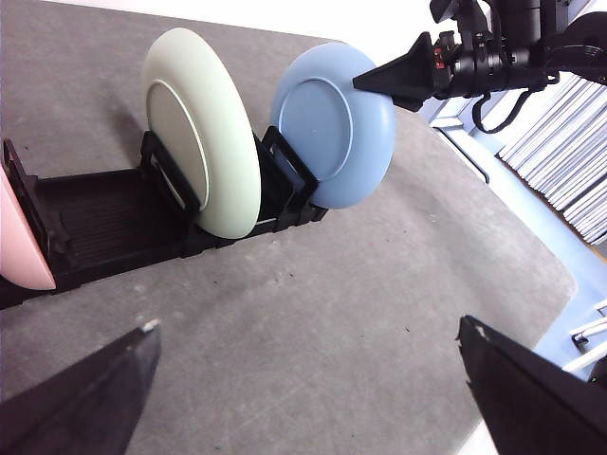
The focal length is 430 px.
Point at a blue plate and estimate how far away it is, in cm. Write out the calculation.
Pixel: (332, 134)
Endpoints: (301, 55), (372, 191)
Size in the image = sqrt((372 - 301)^2 + (191 - 55)^2) = 153 px
True size ≈ 18.2 cm
Depth = focal length * true size / size in the image = 430 * 18.2 / 153 = 51.2 cm
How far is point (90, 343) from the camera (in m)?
0.356
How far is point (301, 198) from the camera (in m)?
0.543
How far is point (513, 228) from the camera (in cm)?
88.6
